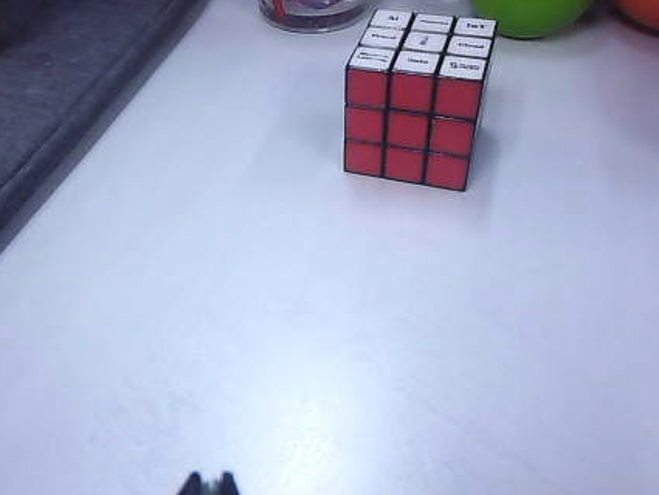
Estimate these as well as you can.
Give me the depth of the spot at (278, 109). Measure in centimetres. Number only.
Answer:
37.8
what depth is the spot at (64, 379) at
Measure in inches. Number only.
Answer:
9.7
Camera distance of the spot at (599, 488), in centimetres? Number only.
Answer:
22.1
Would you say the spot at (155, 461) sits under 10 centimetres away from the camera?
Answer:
Nope.
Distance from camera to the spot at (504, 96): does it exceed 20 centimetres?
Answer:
Yep.
